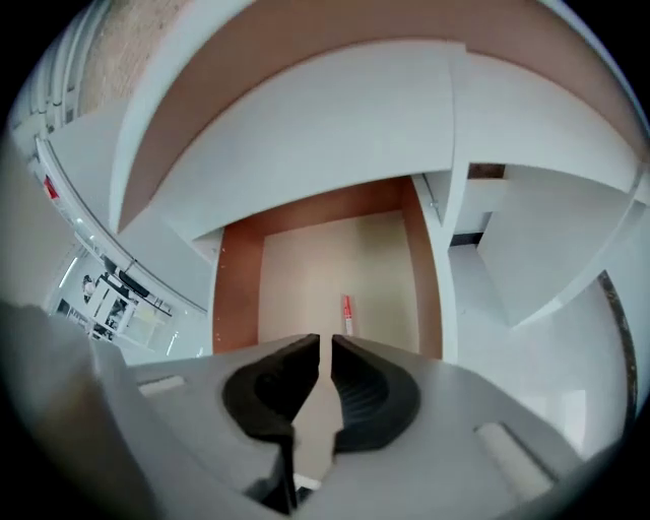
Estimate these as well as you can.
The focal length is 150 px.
Operator: what's the real distance pixel (353, 152) to the red pen located at (347, 313)
Roughly is fine.
Robot: Roughly 197 mm
Operator: how far between pixel (421, 197) and pixel (213, 280)
Roughly is fine.
Robot: Roughly 285 mm
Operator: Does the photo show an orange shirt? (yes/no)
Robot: No
